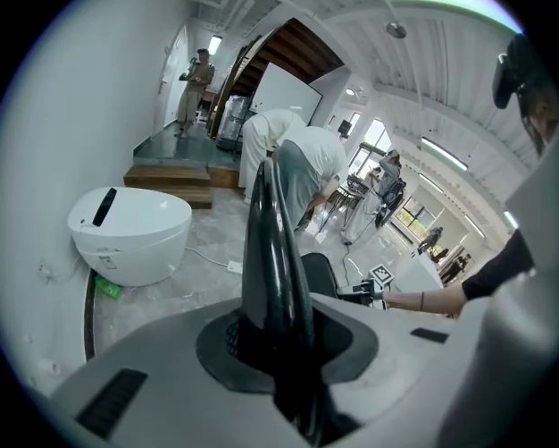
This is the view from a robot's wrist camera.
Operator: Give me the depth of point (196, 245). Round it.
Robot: 101 cm
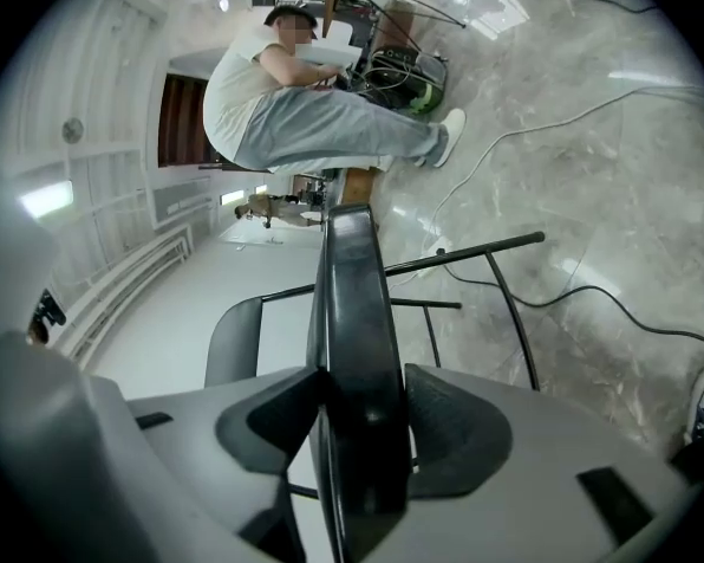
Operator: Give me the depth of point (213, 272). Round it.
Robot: 210 cm
